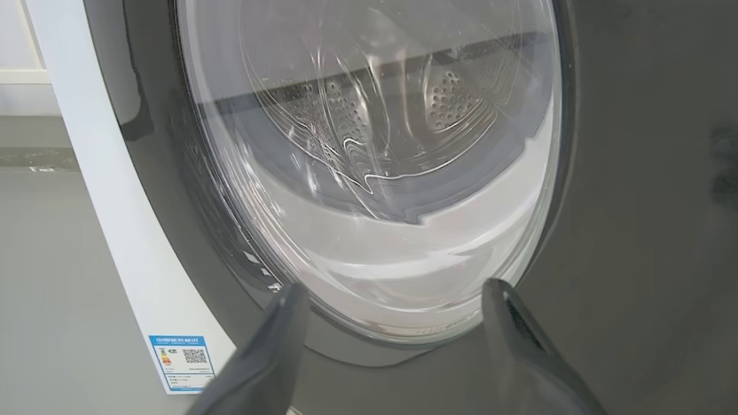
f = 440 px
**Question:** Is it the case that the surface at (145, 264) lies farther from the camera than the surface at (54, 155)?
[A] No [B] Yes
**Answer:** [A] No

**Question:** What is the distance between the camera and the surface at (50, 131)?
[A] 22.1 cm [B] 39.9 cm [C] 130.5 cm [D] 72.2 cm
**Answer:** [C] 130.5 cm

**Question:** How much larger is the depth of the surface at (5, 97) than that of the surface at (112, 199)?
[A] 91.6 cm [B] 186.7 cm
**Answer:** [A] 91.6 cm

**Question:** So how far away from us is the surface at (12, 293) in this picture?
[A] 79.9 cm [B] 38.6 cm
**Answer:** [A] 79.9 cm

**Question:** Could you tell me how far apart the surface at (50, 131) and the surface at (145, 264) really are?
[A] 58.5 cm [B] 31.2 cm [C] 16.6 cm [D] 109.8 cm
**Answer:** [D] 109.8 cm

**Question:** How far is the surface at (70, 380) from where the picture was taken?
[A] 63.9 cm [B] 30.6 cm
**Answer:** [A] 63.9 cm

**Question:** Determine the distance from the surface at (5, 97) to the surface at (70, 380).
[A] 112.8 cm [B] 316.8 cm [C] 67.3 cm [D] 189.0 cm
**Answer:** [A] 112.8 cm

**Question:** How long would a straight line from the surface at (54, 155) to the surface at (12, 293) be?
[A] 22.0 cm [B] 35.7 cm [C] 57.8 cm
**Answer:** [C] 57.8 cm

